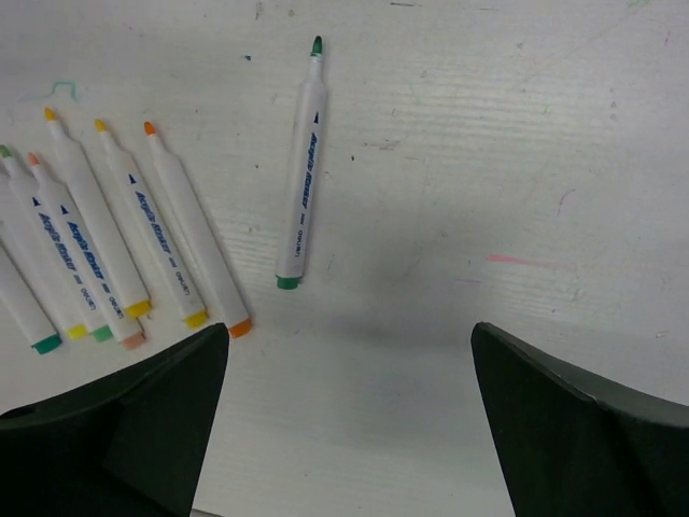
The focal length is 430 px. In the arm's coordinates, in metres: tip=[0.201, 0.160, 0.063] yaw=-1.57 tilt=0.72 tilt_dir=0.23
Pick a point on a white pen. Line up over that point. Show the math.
White pen: pixel (307, 137)
Spot straight below the gripper: (373, 282)
Gap right in the image ≈ -0.029 m
Gap up in the image ≈ 0.066 m
Image right, in the arm's axes = (cos(yaw), sin(yaw)) = (cos(-1.57), sin(-1.57)) = (0.001, -1.000)
Image up, in the arm's axes = (-sin(yaw), cos(yaw)) = (1.000, 0.001)
Move = gap right × image right + gap up × image up = -0.029 × (0.001, -1.000) + 0.066 × (1.000, 0.001) = (0.066, 0.029) m
New position = tip + move = (0.201, 0.160) + (0.066, 0.029) = (0.267, 0.189) m
Distance to move = √(0.066² + 0.029²) = 0.072 m
Already lined up (within 0.02 m)? 0.072 ≥ 0.02, so no
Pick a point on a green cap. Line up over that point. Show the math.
Green cap: pixel (46, 345)
Spot straight below the gripper: (373, 282)
Gap right in the image ≈ -0.181 m
Gap up in the image ≈ -0.041 m
Image right, in the arm's axes = (cos(yaw), sin(yaw)) = (cos(-1.57), sin(-1.57)) = (0.001, -1.000)
Image up, in the arm's axes = (-sin(yaw), cos(yaw)) = (1.000, 0.001)
Move = gap right × image right + gap up × image up = -0.181 × (0.001, -1.000) + (-0.041) × (1.000, 0.001) = (-0.041, 0.181) m
New position = tip + move = (0.201, 0.160) + (-0.041, 0.181) = (0.160, 0.341) m
Distance to move = √((-0.041)² + 0.181²) = 0.186 m
Already lined up (within 0.02 m)? 0.186 ≥ 0.02, so no
